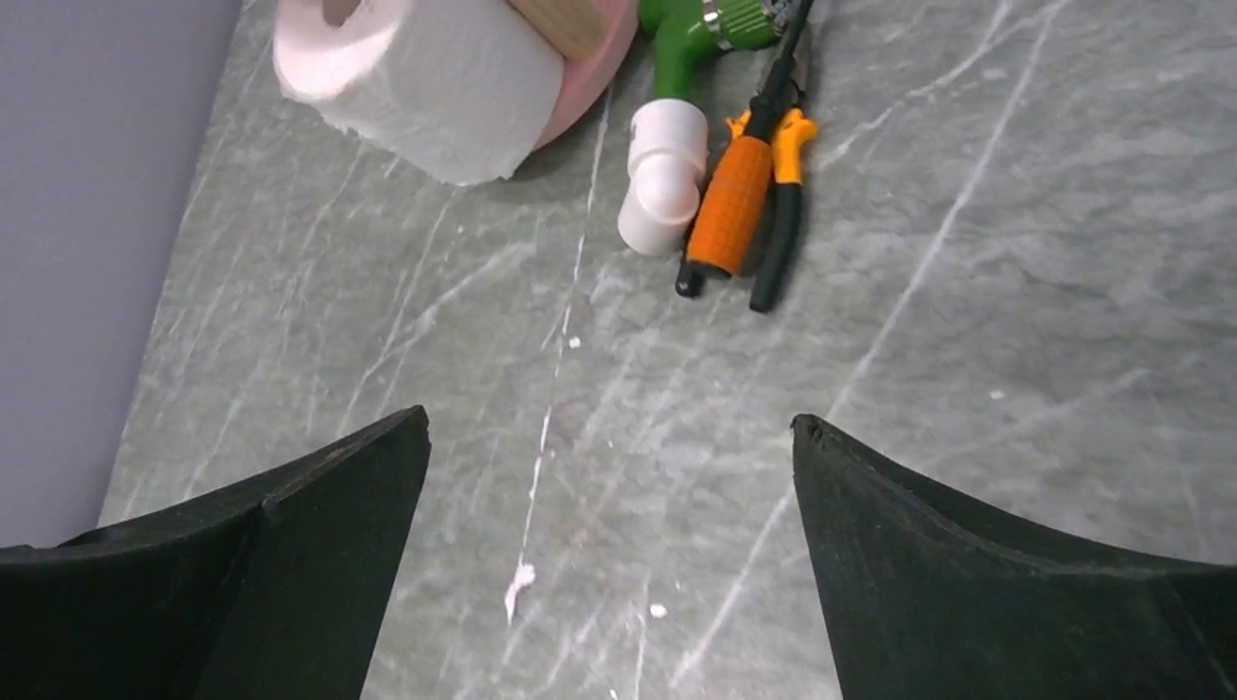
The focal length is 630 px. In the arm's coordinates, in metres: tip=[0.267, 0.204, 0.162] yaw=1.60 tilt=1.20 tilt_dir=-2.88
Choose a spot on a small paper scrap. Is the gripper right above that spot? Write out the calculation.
Small paper scrap: at (525, 575)
Where the gripper would land: (802, 468)
Gap right in the picture ≈ -0.150 m
Gap up in the picture ≈ -0.049 m
Picture right, in the arm's axes = (cos(yaw), sin(yaw)) = (cos(1.60), sin(1.60)) = (-0.029, 1.000)
Picture up, in the arm's axes = (-sin(yaw), cos(yaw)) = (-1.000, -0.029)
Move = gap right × picture right + gap up × picture up = -0.150 × (-0.029, 1.000) + (-0.049) × (-1.000, -0.029) = (0.053, -0.149) m
Goal = tip + move = (0.267, 0.204) + (0.053, -0.149) = (0.320, 0.055) m
Distance to move = √(0.053² + (-0.149)²) = 0.158 m
Lined up (within 0.02 m)? 0.158 ≥ 0.02, so no
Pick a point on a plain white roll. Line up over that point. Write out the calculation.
Plain white roll: at (431, 73)
Where the gripper would land: (802, 468)
Gap right in the picture ≈ -0.123 m
Gap up in the picture ≈ 0.176 m
Picture right, in the arm's axes = (cos(yaw), sin(yaw)) = (cos(1.60), sin(1.60)) = (-0.029, 1.000)
Picture up, in the arm's axes = (-sin(yaw), cos(yaw)) = (-1.000, -0.029)
Move = gap right × picture right + gap up × picture up = -0.123 × (-0.029, 1.000) + 0.176 × (-1.000, -0.029) = (-0.172, -0.128) m
Goal = tip + move = (0.267, 0.204) + (-0.172, -0.128) = (0.095, 0.076) m
Distance to move = √((-0.172)² + (-0.128)²) = 0.214 m
Lined up before moving (within 0.02 m)? 0.214 ≥ 0.02, so no
